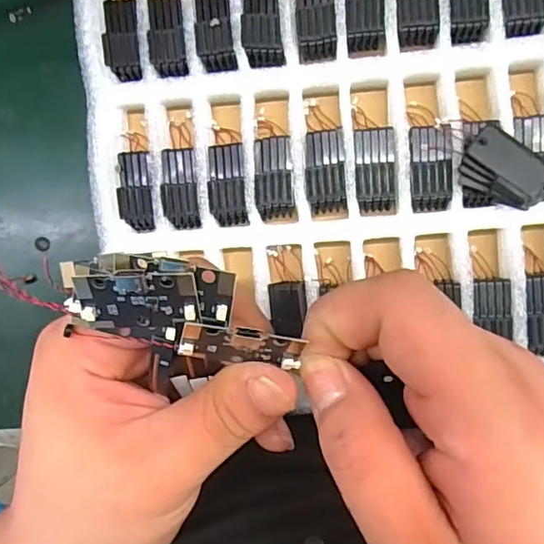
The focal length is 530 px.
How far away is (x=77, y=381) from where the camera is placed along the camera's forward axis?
0.552 ft

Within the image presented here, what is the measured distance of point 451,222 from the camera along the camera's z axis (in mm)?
264

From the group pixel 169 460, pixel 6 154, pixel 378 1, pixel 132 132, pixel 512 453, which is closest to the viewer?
pixel 512 453

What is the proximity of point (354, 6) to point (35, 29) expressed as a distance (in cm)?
20.7

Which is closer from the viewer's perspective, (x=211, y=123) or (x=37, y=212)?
(x=211, y=123)

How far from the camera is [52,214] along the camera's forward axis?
343mm

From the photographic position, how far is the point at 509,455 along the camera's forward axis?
13.1cm

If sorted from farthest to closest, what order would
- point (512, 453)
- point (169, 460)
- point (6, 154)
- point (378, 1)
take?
point (6, 154)
point (378, 1)
point (169, 460)
point (512, 453)

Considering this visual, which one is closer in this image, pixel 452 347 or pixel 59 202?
pixel 452 347

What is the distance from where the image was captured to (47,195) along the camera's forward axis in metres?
0.342

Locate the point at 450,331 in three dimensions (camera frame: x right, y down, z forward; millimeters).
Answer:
(45, 15, 137)

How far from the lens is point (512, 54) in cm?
25.9

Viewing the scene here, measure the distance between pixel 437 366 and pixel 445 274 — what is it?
15.3cm

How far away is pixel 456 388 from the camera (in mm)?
134

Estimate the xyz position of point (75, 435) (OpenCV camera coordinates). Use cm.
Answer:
(-6.3, 5.2, 16.8)

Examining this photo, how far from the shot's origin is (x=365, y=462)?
144mm

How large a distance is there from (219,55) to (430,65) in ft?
0.345

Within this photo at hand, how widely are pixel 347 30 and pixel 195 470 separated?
21.7 cm

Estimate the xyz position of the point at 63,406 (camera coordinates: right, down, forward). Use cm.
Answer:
(-6.8, 4.4, 16.9)

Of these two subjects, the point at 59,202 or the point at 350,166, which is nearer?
the point at 350,166

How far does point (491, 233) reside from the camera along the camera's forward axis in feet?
0.917

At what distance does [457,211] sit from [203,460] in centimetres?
17.4

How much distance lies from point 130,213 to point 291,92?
104mm
